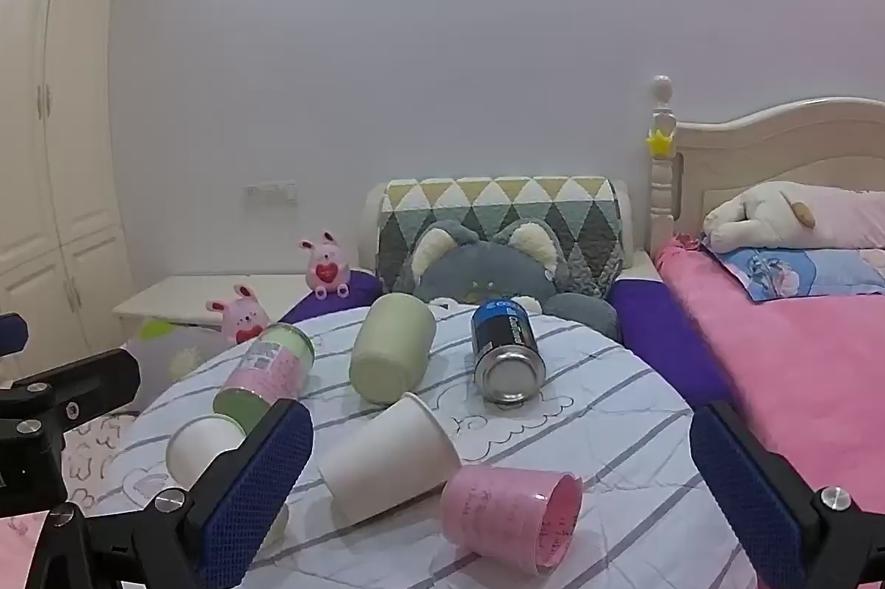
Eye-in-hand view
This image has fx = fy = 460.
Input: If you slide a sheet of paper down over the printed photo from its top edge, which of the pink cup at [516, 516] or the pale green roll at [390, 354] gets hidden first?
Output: The pale green roll
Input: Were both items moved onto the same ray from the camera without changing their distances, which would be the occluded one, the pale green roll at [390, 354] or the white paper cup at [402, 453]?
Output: The pale green roll
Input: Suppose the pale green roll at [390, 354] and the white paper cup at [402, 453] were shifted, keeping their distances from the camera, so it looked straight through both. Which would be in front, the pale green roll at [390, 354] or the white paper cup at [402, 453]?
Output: The white paper cup
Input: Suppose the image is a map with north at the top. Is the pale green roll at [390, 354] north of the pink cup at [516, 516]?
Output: Yes
